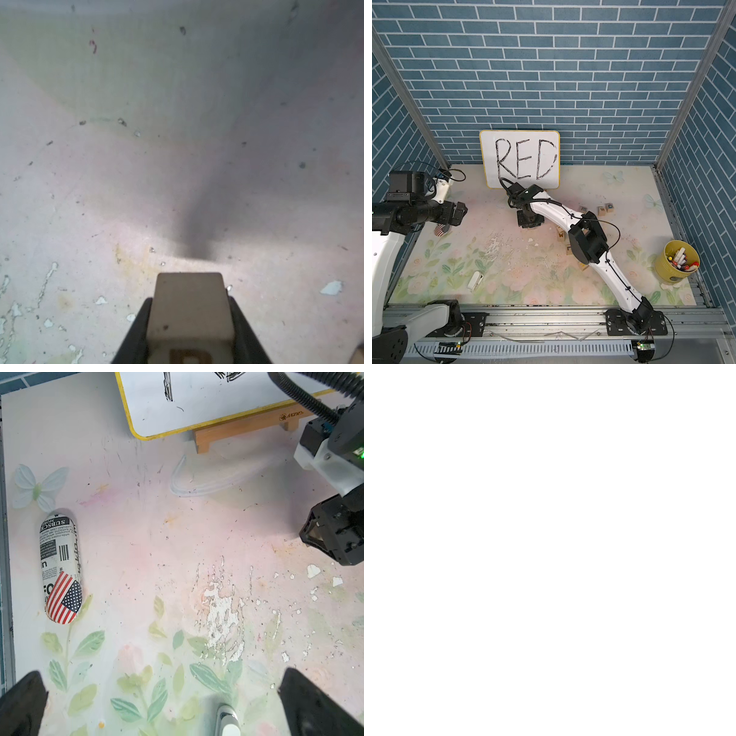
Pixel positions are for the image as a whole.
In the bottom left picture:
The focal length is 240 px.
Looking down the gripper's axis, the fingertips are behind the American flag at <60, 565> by 0.249 m.
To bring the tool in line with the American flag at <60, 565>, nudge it left.
